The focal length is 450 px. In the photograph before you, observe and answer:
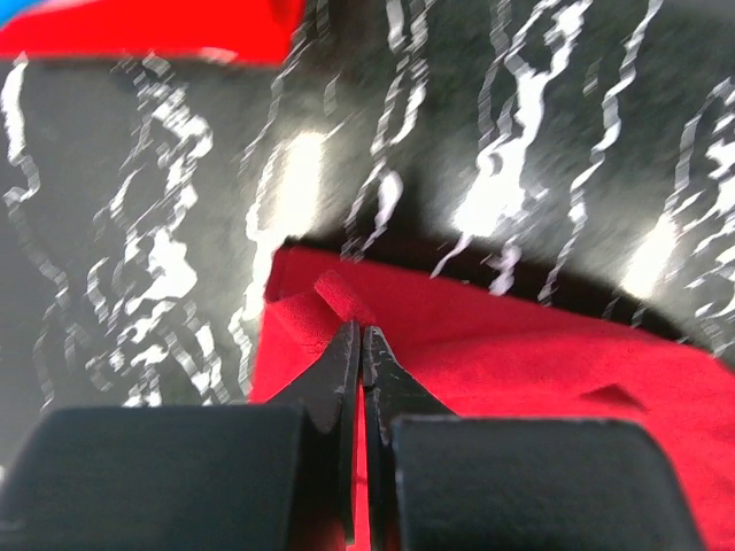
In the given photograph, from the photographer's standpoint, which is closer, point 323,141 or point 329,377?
point 329,377

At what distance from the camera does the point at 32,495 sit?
0.099 ft

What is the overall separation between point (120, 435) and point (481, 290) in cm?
21.6

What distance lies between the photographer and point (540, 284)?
0.23 meters

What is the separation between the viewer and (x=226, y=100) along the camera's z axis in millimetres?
215

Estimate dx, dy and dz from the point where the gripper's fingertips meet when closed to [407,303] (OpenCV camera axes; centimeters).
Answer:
(2.1, -0.7, 7.8)

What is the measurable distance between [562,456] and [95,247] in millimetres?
281

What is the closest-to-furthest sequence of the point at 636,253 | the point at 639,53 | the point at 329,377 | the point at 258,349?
the point at 329,377, the point at 639,53, the point at 636,253, the point at 258,349

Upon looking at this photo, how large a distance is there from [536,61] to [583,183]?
6.0 centimetres

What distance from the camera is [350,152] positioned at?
21.8 centimetres

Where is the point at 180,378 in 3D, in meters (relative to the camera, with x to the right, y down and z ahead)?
(-0.119, 0.063, 0.282)

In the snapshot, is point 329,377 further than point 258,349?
No

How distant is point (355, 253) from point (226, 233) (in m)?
0.07

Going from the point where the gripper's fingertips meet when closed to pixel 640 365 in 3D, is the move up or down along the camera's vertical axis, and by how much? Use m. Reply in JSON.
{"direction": "down", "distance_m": 0.024}

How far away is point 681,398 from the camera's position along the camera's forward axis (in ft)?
0.75

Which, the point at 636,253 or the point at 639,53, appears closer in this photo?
the point at 639,53

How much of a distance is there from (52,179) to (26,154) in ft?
0.06

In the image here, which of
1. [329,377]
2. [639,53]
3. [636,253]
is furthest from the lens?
[636,253]

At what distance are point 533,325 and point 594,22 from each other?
0.14 meters

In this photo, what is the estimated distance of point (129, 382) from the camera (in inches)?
11.37

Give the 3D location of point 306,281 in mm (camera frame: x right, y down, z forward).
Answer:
(-33, 1, 237)

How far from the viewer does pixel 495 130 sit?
8.15 inches

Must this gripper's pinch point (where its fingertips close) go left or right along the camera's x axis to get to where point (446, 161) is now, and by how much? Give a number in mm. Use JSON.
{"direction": "right", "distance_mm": 39}

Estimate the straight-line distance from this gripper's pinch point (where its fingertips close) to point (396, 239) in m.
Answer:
0.09

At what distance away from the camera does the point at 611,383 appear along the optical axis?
227mm

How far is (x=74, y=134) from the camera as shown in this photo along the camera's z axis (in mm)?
230

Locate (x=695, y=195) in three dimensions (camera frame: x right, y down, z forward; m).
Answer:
(0.153, -0.040, 0.208)
